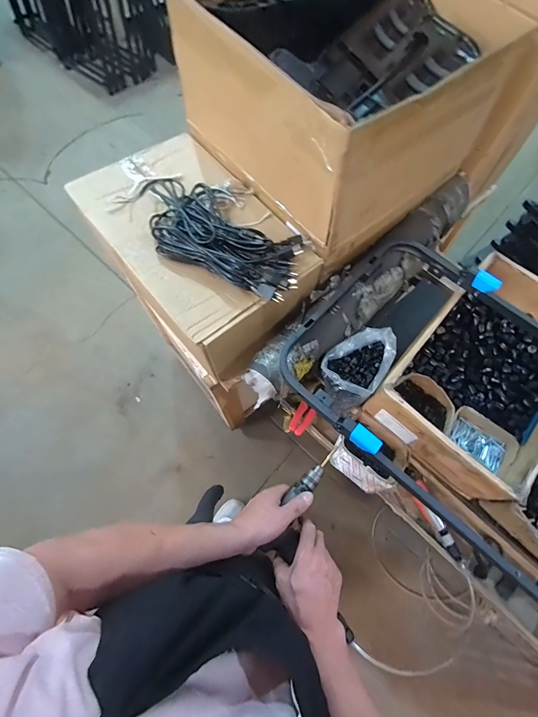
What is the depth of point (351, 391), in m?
0.765
